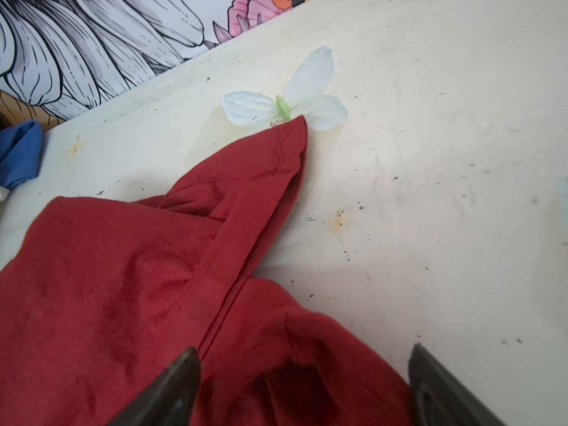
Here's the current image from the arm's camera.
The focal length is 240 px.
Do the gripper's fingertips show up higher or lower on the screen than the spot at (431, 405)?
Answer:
Higher.
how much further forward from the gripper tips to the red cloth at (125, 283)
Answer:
About 5.5 centimetres.
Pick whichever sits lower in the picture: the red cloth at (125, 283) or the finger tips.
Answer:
The finger tips.
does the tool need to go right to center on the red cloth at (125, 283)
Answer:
no
